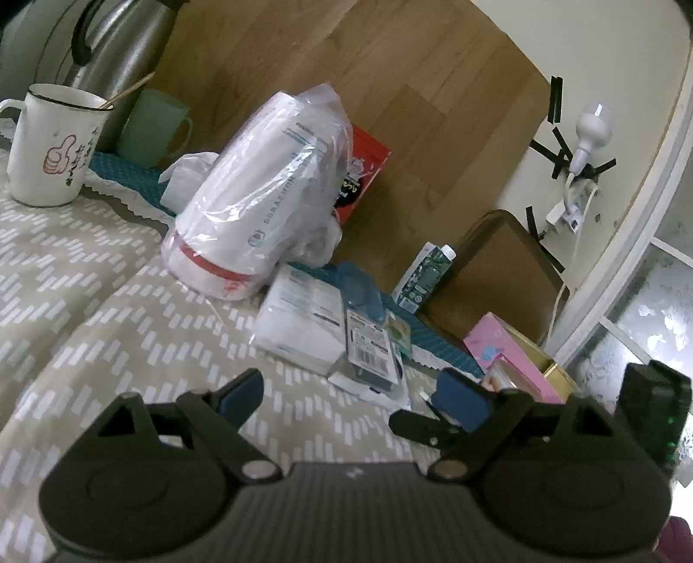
Input: How far apart are the white tissue pack located at (299, 323) and the pink box located at (489, 343) in real space, point to point?
Output: 0.388 m
Input: The white tissue pack located at (299, 323) width?
Output: 0.059 m
Input: distance from camera to the white tissue pack located at (299, 323)?
Output: 0.205 m
